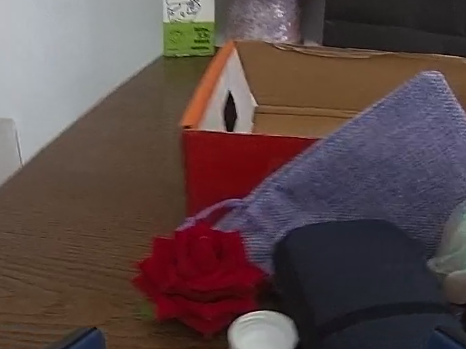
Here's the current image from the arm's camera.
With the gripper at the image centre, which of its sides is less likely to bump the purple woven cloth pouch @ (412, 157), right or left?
Left.
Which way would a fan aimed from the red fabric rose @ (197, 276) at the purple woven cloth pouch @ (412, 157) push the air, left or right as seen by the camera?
Right.
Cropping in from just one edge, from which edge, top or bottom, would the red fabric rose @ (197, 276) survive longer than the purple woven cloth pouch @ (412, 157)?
Top.
